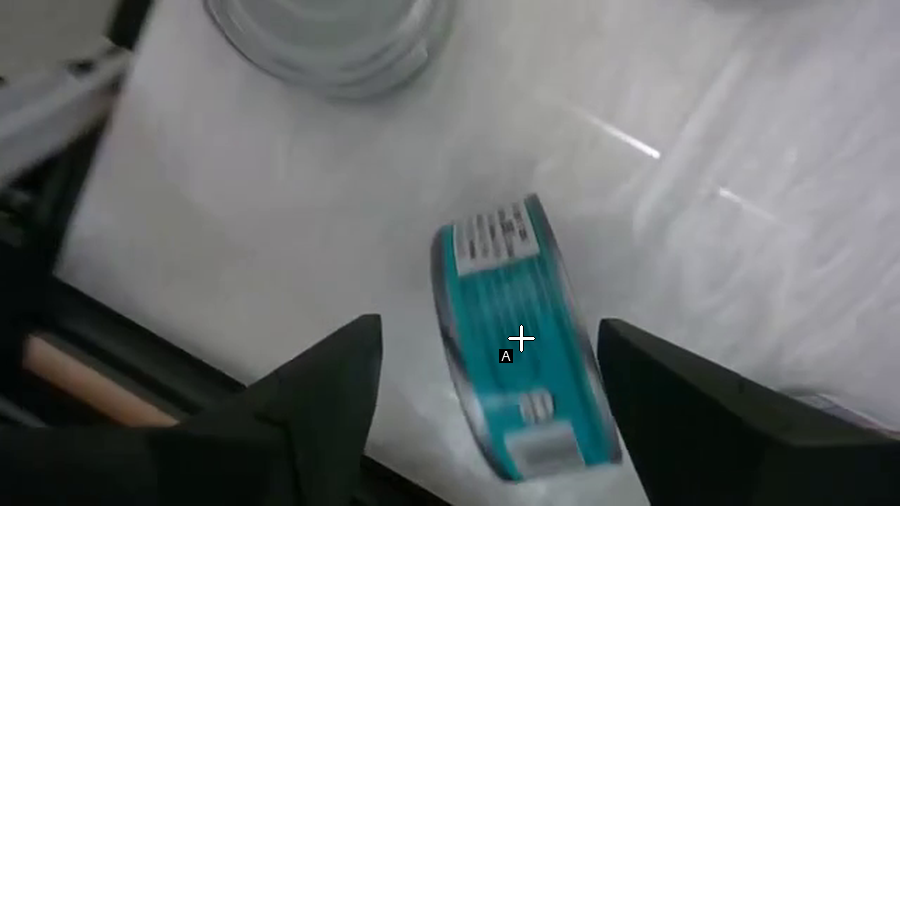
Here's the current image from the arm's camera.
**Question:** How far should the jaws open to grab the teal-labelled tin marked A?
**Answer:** ~3.2 cm

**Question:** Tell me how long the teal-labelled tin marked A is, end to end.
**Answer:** ~6.9 cm

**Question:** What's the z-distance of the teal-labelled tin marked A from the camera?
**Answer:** ~10.4 cm

